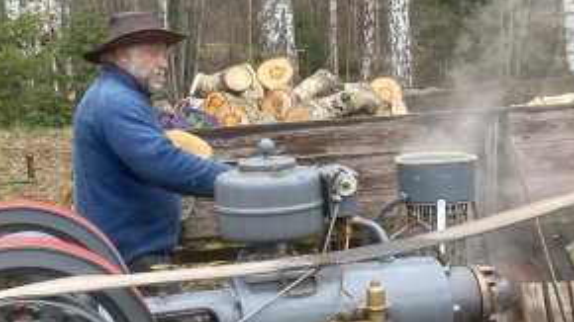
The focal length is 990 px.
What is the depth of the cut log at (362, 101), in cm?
831.2
